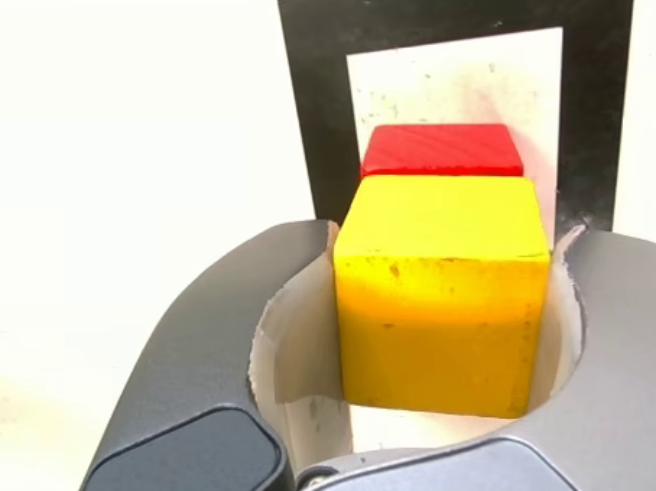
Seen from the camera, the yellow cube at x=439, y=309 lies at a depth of 103 mm.
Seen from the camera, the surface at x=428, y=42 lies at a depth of 166 mm.
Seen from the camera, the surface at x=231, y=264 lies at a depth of 105 mm.
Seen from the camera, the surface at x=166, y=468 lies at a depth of 67 mm.
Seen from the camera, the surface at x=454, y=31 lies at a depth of 164 mm.
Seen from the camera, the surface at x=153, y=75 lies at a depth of 183 mm.
